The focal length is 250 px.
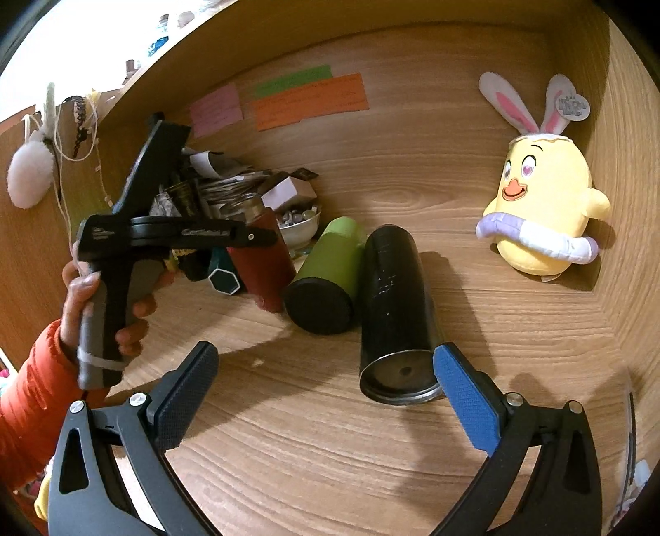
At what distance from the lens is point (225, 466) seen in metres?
0.134

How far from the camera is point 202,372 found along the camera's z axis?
0.091 m

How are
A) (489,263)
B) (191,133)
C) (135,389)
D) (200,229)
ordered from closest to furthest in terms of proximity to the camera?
(200,229) → (135,389) → (489,263) → (191,133)

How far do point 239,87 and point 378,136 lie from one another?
0.286m

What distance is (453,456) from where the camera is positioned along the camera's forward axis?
0.384 feet

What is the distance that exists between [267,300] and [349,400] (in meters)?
0.142

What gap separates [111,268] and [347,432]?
19.4 cm

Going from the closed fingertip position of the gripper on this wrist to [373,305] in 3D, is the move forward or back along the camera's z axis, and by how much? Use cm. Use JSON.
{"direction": "forward", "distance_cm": 5.4}

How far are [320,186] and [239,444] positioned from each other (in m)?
0.405

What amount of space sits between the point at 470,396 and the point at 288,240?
1.177ft

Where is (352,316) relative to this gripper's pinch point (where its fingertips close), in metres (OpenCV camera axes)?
(0.023, 0.001, 0.095)

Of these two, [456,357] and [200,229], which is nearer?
[456,357]

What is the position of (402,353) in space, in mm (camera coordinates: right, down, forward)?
(44, 45, 135)

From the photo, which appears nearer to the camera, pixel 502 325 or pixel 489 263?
pixel 502 325

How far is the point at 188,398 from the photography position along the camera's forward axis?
7.7cm

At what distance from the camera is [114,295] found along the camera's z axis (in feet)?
0.443

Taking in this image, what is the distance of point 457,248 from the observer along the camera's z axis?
34.1cm

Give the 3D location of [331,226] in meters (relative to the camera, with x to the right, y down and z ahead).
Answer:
(0.007, -0.063, 0.329)

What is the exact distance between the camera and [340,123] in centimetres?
35.9

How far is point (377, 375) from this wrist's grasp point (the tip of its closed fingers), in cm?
5.0

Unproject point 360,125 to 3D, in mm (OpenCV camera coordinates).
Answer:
(55, -234, 351)

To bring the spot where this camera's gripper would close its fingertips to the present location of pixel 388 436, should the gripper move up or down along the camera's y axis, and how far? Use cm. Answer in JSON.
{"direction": "down", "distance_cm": 7.3}

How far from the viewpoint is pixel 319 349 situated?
0.229 m

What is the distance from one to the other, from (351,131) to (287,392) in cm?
37.4

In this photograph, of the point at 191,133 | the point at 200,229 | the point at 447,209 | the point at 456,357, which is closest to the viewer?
the point at 456,357

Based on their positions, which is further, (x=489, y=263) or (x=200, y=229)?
(x=489, y=263)

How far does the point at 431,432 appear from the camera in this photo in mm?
138
